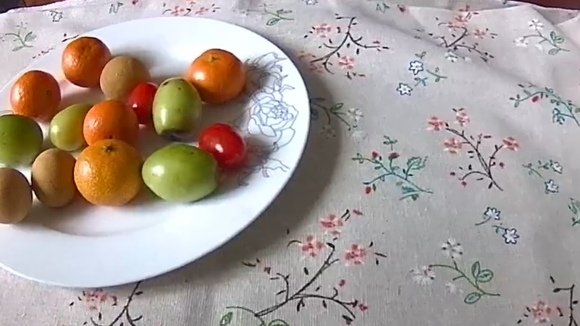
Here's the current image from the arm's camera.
Input: Which direction of camera yaw, left or right, would bring the green fruit @ 178,172 closer to the middle of the image? Return JSON.
Output: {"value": "left"}
Input: If someone blew on the white plate @ 79,244 from the side facing away from the middle of the photo, which way would it drift in the image, right or left? Return JSON.
Output: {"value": "right"}
Input: If the green fruit @ 178,172 were dragged vertically to the bottom of the photo, would the bottom-right quarter contain it? Return JSON.
Output: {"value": "no"}
